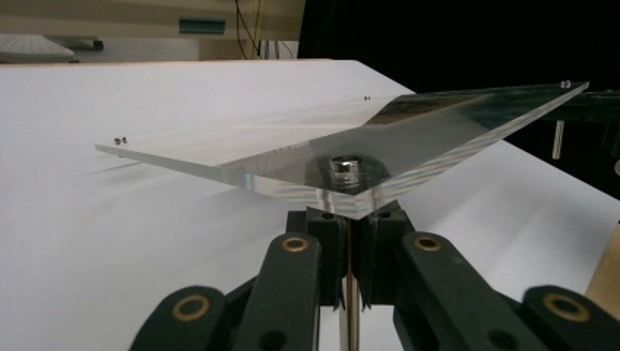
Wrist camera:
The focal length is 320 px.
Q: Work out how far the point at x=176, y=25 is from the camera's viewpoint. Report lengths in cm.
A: The depth is 130.3 cm.
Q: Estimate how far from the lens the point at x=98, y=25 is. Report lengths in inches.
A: The camera is 45.4 in from the point at x=98, y=25.
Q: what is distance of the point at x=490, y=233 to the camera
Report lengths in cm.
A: Depth: 29.2 cm.
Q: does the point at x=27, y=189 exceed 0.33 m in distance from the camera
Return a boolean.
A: False
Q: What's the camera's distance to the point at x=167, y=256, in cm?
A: It's about 19.7 cm away.
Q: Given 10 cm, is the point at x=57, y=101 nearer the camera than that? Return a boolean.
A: False
